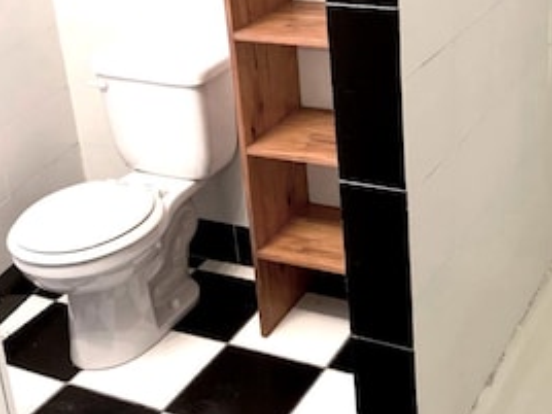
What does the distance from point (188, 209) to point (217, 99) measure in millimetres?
357

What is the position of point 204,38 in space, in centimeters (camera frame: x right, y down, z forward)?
(-18, -44, 268)

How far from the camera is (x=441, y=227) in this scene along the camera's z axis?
1.72m

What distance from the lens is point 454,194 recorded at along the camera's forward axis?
5.77ft

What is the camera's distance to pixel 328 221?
8.88 ft

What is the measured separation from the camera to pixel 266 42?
2.35 meters

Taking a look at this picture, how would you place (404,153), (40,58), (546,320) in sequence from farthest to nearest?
1. (40,58)
2. (546,320)
3. (404,153)

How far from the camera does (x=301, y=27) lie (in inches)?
93.6

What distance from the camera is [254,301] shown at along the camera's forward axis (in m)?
2.87

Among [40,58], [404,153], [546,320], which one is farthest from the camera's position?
[40,58]

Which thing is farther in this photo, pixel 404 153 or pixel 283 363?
pixel 283 363

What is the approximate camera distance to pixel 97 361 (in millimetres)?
2643

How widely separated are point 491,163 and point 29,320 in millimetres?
1485

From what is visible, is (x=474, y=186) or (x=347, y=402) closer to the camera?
(x=474, y=186)

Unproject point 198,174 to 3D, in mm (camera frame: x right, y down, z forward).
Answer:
(-197, -86, 2689)

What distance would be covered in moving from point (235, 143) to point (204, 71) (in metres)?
0.28

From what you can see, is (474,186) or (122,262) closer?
(474,186)

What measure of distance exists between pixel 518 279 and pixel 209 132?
86 centimetres

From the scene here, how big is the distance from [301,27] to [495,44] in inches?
25.0

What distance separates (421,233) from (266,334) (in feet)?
3.71

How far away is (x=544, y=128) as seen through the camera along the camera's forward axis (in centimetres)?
225

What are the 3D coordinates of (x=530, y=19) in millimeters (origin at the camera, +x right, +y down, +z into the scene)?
(509, -375, 2035)

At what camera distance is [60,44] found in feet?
9.81
